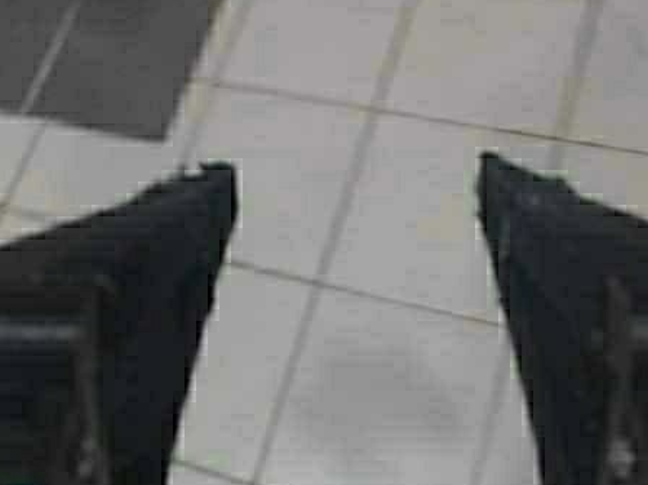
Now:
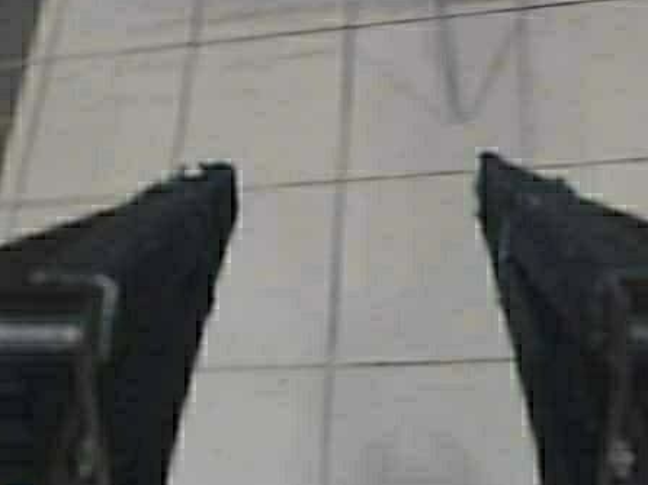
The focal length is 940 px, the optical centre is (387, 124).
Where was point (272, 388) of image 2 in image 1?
[451, 339]
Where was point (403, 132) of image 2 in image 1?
[639, 104]
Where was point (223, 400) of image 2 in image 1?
[397, 337]
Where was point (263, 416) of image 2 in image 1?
[437, 365]
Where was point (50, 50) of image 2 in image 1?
out of view
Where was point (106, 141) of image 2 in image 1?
[318, 39]
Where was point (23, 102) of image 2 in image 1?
out of view
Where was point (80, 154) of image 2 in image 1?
[289, 46]
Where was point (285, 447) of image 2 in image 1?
[454, 404]
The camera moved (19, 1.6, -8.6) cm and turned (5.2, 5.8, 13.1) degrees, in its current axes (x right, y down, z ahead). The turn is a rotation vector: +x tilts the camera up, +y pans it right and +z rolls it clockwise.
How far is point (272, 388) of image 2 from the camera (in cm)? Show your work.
Match in image 1: (451, 339)
Lens distortion: small
Without the rotation = (451, 339) rotated by (-5.2, -5.8, -13.1) degrees = (415, 419)
Disparity in x = 415 - 272 = 143 px
Pixels from centre = 415 - 387 = 28 px
Depth = (focal length × move right - pixels from centre × move ahead) / disparity = (940 × 19 - 28 × (-8.6)) / 143 = (17860 - (-240.8)) / 143 = 18100.8 / 143 = 126.6 cm
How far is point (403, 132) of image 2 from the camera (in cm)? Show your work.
Match in image 1: (639, 104)
Lens distortion: small
Without the rotation = (639, 104) rotated by (-5.2, -5.8, -13.1) degrees = (539, 144)
Disparity in x = 539 - 403 = 136 px
Pixels from centre = 539 - 387 = 152 px
Depth = (focal length × move right - pixels from centre × move ahead) / disparity = (940 × 19 - 152 × (-8.6)) / 136 = (17860 - (-1307.2)) / 136 = 19167.2 / 136 = 140.9 cm
